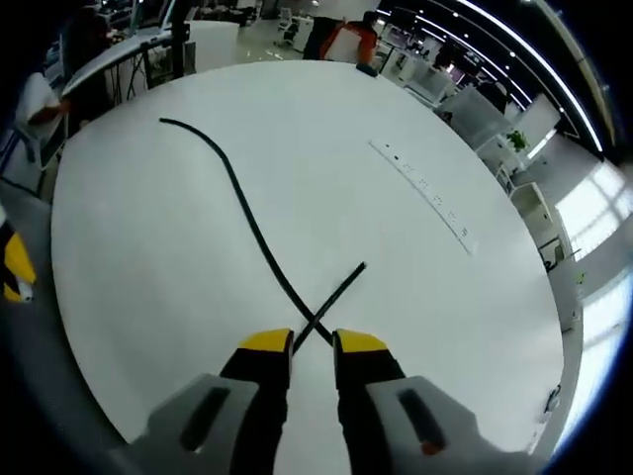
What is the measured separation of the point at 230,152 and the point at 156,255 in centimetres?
16.7

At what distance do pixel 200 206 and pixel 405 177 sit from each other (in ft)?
1.078

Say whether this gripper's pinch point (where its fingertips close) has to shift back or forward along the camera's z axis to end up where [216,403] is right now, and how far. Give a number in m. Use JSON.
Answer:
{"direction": "back", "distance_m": 0.082}

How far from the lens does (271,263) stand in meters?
0.204

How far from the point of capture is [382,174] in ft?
1.059

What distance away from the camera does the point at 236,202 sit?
0.737ft

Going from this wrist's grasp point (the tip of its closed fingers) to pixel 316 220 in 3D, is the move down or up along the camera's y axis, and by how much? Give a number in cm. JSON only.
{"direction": "up", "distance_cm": 8.5}

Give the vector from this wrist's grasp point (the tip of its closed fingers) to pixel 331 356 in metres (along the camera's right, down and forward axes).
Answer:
(0.010, 0.051, 0.055)

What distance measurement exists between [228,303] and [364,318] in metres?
0.138

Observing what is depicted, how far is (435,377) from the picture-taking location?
19.3 centimetres

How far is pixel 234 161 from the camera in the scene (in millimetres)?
249

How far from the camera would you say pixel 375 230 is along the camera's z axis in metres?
0.264

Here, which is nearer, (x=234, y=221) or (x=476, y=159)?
(x=234, y=221)

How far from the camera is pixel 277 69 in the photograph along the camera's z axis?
43.6 cm

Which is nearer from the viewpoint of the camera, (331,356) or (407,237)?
(331,356)

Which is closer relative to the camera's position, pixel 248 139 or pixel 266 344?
pixel 266 344

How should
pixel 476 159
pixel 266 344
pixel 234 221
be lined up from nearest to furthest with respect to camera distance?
pixel 266 344
pixel 234 221
pixel 476 159

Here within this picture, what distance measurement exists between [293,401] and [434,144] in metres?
0.633

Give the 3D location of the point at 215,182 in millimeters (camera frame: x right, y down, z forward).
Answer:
(-125, -70, 227)

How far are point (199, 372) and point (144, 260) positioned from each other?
0.125 m

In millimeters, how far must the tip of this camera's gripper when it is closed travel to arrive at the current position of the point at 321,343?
70

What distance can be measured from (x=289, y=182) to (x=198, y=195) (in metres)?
0.115

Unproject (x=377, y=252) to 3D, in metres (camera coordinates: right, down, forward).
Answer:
(0.074, 0.016, 0.249)

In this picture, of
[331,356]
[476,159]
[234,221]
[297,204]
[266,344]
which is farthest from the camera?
[476,159]

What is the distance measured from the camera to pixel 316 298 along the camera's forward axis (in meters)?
0.203

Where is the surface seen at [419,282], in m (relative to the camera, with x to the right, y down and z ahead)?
(0.135, 0.056, 0.249)

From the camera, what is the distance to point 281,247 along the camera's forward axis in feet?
0.711
